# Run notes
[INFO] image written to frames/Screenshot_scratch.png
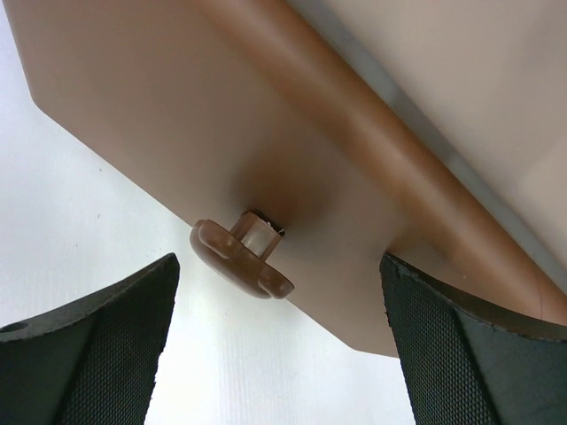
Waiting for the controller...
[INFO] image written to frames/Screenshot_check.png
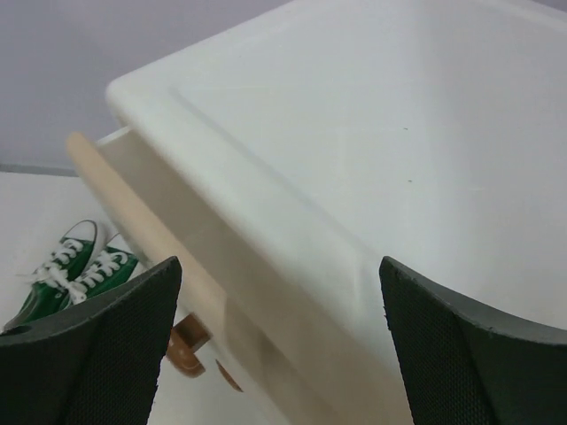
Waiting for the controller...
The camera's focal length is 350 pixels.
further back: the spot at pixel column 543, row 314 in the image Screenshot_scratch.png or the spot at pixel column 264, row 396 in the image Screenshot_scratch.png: The spot at pixel column 264, row 396 in the image Screenshot_scratch.png.
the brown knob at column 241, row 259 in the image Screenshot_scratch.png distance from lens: 5 inches.
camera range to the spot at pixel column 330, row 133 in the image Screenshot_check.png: 9 inches.
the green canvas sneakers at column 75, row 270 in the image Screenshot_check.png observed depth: 26 inches.
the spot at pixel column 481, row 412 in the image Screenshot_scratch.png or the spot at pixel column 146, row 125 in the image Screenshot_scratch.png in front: The spot at pixel column 481, row 412 in the image Screenshot_scratch.png.
